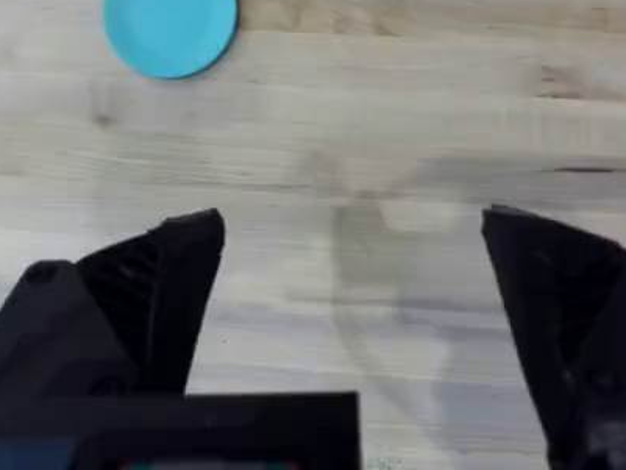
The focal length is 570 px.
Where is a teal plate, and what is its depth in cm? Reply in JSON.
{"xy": [170, 10], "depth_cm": 48.5}
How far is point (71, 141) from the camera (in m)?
0.491
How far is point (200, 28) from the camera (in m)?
0.482
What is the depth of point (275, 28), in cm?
48.4
